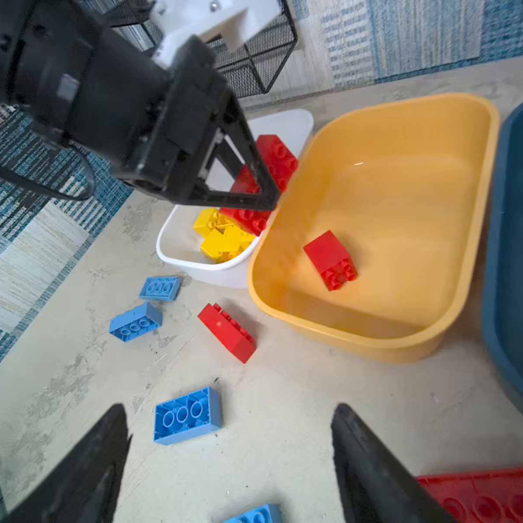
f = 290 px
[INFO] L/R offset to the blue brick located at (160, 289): Left 10.1 cm.
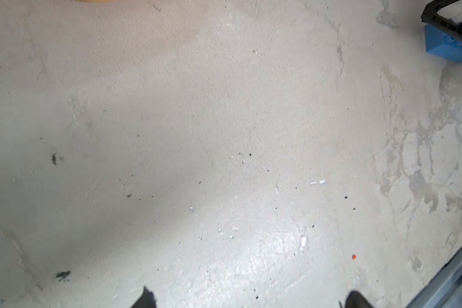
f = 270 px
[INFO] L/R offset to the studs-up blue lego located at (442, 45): Right 20.5 cm.
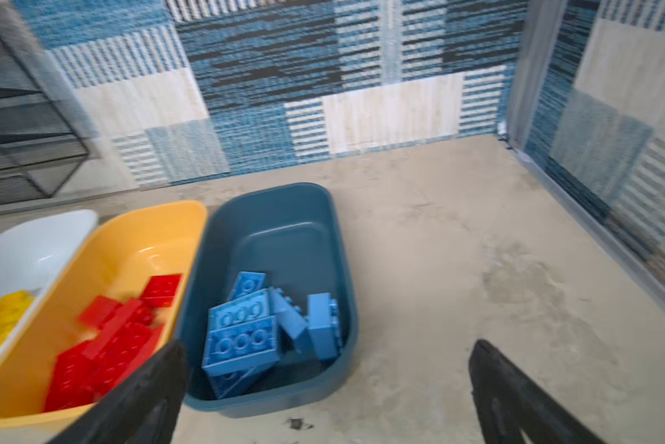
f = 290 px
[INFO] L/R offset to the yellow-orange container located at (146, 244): Left 27.6 cm.
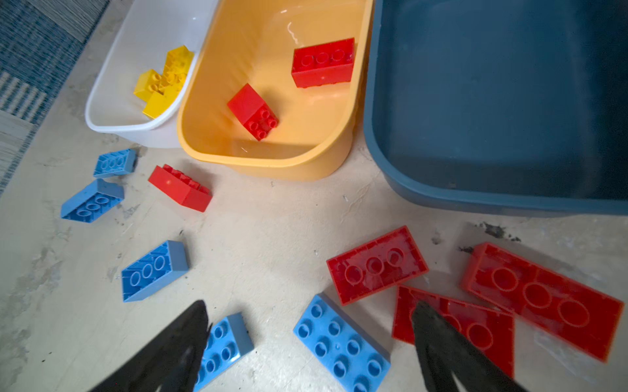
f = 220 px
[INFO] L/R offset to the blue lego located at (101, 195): Left 27.1 cm.
